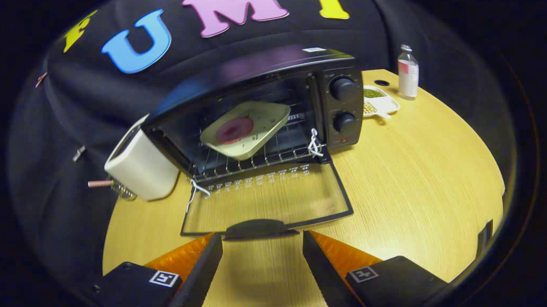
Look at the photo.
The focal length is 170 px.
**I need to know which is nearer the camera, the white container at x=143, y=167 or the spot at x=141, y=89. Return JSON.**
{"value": "white container at x=143, y=167"}

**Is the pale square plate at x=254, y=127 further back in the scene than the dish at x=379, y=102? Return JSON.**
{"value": false}

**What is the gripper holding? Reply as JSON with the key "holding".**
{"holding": null}

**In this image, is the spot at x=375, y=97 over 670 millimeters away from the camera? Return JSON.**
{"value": false}

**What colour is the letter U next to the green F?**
It's blue, and the F is yellow.

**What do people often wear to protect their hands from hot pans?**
Oven mitts

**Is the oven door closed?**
No, it's open.

